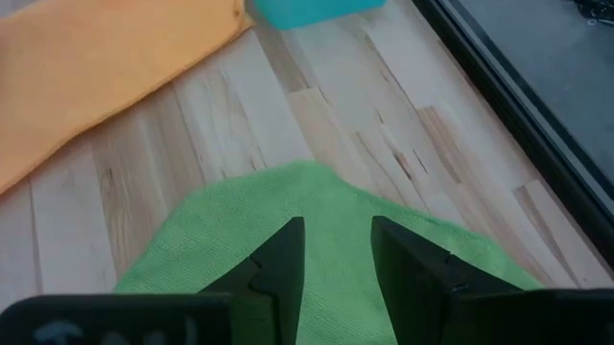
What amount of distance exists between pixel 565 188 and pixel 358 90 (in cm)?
23.5

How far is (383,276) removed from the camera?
0.09 m

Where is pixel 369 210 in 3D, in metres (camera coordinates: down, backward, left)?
(0.031, -0.264, -0.052)

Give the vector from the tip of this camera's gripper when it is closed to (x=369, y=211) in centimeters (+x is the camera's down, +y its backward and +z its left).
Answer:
(1.3, -15.4, -4.1)

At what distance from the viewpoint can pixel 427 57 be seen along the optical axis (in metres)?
0.38

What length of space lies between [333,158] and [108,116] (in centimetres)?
19.9

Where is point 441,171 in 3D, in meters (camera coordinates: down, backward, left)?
(-0.003, -0.308, -0.132)

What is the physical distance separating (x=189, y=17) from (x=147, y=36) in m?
0.05

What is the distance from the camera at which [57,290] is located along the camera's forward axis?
20.8cm

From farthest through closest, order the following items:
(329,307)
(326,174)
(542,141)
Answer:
(542,141), (326,174), (329,307)

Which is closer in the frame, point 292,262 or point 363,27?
point 292,262

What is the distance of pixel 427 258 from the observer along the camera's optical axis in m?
0.07

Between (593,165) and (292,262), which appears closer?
(292,262)

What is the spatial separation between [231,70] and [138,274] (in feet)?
0.67

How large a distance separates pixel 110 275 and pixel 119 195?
60 millimetres

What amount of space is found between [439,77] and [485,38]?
0.310 feet

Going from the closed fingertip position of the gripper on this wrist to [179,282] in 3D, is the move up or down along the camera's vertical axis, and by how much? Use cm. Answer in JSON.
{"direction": "down", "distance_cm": 5.8}

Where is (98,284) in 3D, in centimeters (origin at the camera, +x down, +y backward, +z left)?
(7.7, -21.4, 14.6)

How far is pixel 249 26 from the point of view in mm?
343

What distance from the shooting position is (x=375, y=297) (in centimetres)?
22.9

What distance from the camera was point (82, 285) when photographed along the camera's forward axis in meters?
0.21

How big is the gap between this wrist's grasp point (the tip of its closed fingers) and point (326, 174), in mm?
157

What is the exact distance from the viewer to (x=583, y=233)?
0.31 m

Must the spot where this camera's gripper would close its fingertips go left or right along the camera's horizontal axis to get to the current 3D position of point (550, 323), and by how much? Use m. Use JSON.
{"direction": "right", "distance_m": 0.020}

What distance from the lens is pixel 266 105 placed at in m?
0.30

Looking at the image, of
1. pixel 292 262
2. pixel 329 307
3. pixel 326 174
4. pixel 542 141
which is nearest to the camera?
pixel 292 262

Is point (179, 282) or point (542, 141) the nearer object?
point (179, 282)
